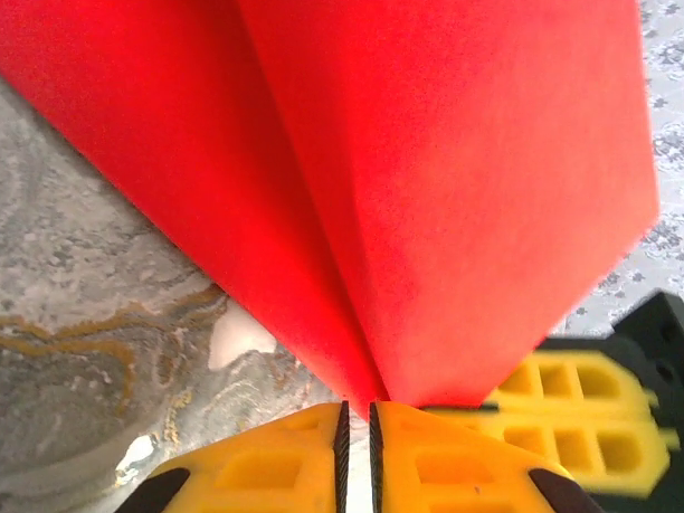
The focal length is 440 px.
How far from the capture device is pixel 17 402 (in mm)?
69

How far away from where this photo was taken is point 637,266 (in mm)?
580

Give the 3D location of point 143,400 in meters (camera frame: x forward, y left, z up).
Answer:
(0.087, 0.039, -0.029)

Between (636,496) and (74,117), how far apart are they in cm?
14.1

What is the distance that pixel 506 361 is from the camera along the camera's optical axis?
0.387 ft

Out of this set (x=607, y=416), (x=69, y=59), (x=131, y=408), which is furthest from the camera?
(x=607, y=416)

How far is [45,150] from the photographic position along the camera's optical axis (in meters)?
0.069

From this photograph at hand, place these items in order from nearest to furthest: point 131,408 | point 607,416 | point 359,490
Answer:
point 131,408
point 607,416
point 359,490

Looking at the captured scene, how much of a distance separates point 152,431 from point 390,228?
0.064 metres

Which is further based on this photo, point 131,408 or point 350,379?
point 350,379

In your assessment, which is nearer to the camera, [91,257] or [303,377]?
[91,257]

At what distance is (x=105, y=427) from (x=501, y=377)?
97 millimetres

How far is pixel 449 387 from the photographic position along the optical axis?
0.120 metres

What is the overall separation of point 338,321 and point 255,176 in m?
0.043

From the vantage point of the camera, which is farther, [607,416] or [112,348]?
[607,416]

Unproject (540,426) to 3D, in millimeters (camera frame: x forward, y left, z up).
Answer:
(115, -53, -46)

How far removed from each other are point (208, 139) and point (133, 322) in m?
0.038

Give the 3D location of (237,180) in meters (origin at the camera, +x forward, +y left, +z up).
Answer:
(0.079, 0.019, 0.014)

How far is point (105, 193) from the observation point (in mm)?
77

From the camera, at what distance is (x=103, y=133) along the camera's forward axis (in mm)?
70

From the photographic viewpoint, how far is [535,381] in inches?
4.90

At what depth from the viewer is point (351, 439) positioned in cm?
15.4

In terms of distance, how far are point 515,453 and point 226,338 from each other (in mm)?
66
